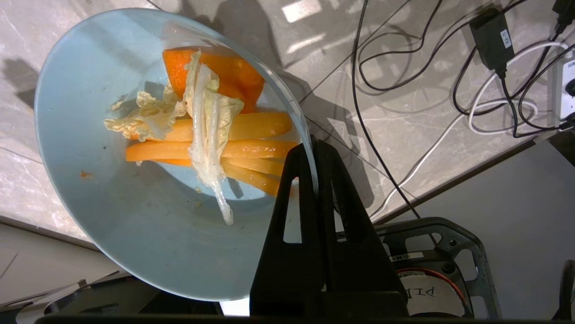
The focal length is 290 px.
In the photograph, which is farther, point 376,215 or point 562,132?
point 376,215

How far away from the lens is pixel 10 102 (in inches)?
25.90

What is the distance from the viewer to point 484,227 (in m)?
0.744

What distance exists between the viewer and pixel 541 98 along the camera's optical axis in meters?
0.680

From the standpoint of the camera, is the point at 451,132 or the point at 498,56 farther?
the point at 451,132

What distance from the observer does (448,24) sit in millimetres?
554

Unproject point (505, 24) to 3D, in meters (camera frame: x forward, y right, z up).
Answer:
(0.523, 0.395, 0.252)

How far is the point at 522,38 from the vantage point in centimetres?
57.4

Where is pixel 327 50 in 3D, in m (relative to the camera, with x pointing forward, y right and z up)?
(0.587, 0.078, 0.229)

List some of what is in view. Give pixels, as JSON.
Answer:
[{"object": "scraps", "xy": [215, 135]}, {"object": "light-blue dish", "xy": [98, 189]}]

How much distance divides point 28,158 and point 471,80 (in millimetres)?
1126

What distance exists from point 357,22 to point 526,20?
1.067 ft

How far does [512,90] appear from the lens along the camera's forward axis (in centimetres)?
65.9

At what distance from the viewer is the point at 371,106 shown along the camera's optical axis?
0.684 meters

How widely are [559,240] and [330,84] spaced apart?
0.609m

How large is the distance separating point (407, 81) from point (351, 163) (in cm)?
26.0

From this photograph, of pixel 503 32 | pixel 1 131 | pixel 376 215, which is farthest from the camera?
pixel 376 215

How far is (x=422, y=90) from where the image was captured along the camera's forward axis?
656mm
